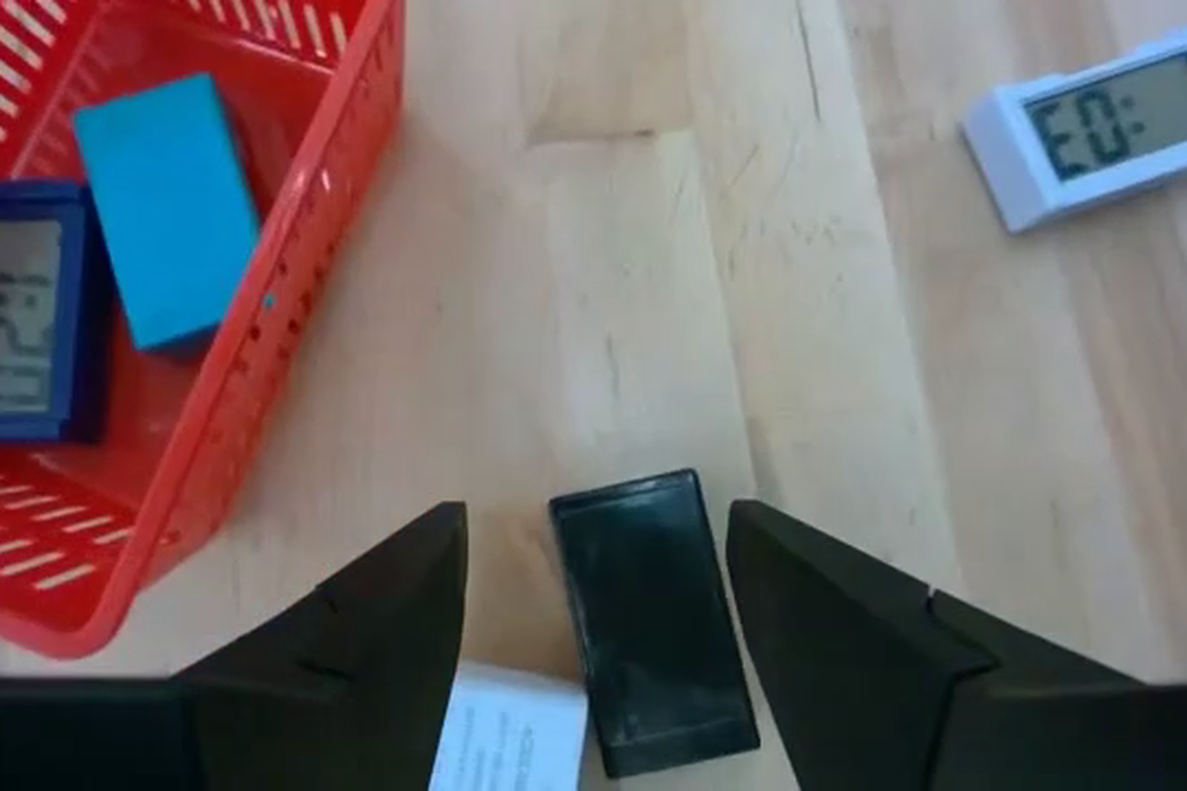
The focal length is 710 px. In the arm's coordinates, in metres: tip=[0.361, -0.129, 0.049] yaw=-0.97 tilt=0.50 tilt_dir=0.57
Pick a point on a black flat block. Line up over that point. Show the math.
Black flat block: pixel (653, 627)
Spot straight below the gripper: (582, 521)
Error right in the image ≈ 0.015 m
Error up in the image ≈ -0.022 m
Image right, in the arm's axes = (cos(yaw), sin(yaw)) = (cos(-0.97), sin(-0.97)) = (0.565, -0.825)
Image up, in the arm's axes = (-sin(yaw), cos(yaw)) = (0.825, 0.565)
Move = error right · image right + error up · image up = 0.015 · (0.565, -0.825) + (-0.022) · (0.825, 0.565) = (-0.010, -0.025) m
Goal = tip + move = (0.361, -0.129) + (-0.010, -0.025) = (0.351, -0.154) m
Distance to move = √((-0.010)² + (-0.025)²) = 0.027 m
Lined up to begin with (within 0.02 m)? 0.027 ≥ 0.02, so no
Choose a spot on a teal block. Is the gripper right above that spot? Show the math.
Teal block: pixel (170, 209)
Spot straight below the gripper: (582, 521)
Error right in the image ≈ -0.094 m
Error up in the image ≈ 0.070 m
Image right, in the arm's axes = (cos(yaw), sin(yaw)) = (cos(-0.97), sin(-0.97)) = (0.565, -0.825)
Image up, in the arm's axes = (-sin(yaw), cos(yaw)) = (0.825, 0.565)
Move = error right · image right + error up · image up = -0.094 · (0.565, -0.825) + 0.070 · (0.825, 0.565) = (0.005, 0.117) m
Goal = tip + move = (0.361, -0.129) + (0.005, 0.117) = (0.366, -0.012) m
Distance to move = √(0.005² + 0.117²) = 0.117 m
Lined up (within 0.02 m)? 0.117 ≥ 0.02, so no
